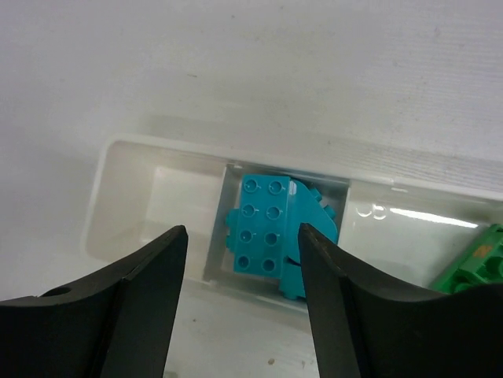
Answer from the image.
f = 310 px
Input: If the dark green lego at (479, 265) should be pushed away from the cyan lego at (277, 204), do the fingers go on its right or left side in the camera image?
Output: left
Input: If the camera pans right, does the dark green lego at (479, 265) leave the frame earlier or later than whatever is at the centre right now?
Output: later
